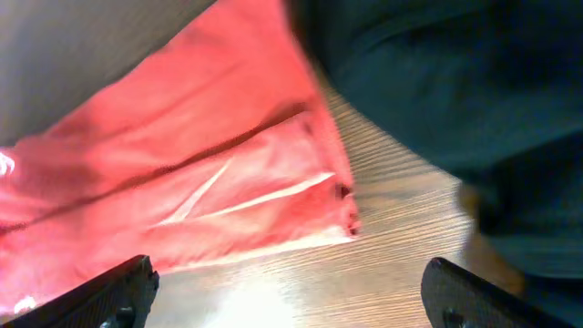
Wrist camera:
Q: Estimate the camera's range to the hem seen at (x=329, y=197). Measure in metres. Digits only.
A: 0.211
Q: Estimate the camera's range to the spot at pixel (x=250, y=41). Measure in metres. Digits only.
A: 0.200
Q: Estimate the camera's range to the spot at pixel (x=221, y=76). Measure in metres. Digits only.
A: 0.215
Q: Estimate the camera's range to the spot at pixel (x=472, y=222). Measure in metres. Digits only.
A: 0.182
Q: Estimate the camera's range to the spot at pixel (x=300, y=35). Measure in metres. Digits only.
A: 0.186
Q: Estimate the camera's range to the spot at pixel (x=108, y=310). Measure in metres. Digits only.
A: 0.072
